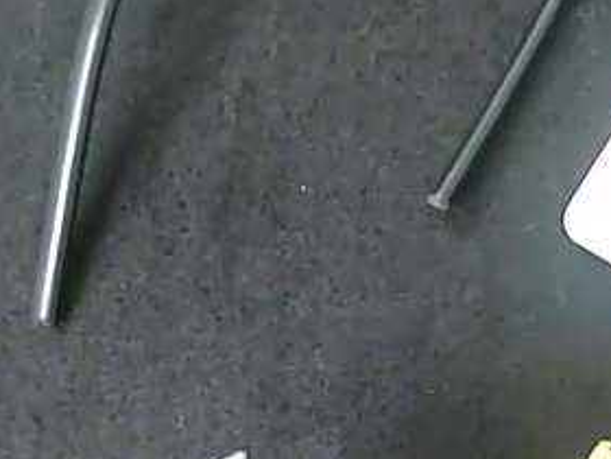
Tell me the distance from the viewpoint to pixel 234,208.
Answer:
~6.4in
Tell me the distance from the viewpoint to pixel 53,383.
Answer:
~6.3in
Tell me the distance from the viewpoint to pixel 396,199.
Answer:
~6.2in
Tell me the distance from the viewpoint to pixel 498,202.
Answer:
~6.1in
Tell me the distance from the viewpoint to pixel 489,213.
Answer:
~6.1in
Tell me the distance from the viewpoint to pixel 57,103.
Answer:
~6.7in
